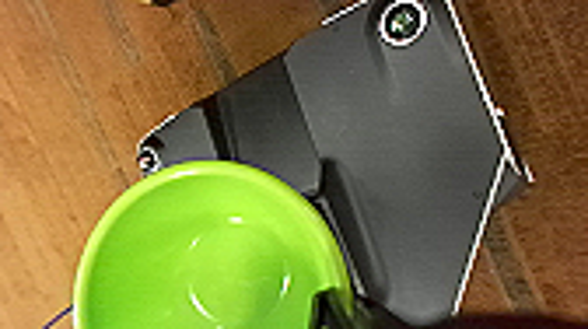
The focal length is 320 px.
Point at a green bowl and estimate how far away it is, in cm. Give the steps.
Location: (208, 257)
Edge pixels: (85, 245), (337, 245)
Span in pixels = 337 - 85 = 252 px
Actual span: about 11.8 cm
Distance from the camera = focal length * actual span / span in pixels = 320 * 11.8 / 252 = 15.0 cm
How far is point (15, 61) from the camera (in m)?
1.288
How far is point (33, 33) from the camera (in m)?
1.195
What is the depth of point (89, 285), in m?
0.142
